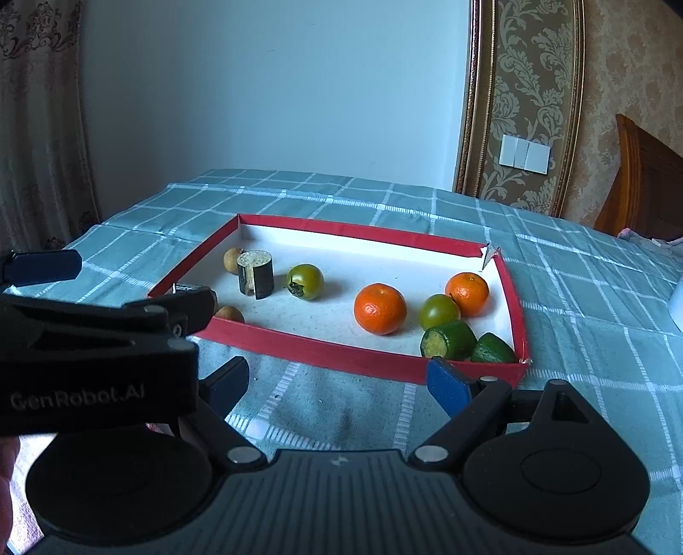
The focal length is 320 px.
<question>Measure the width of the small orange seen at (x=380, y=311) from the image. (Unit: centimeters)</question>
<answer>4.3 cm.</answer>
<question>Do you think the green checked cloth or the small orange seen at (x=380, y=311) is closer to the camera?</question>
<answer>The small orange.</answer>
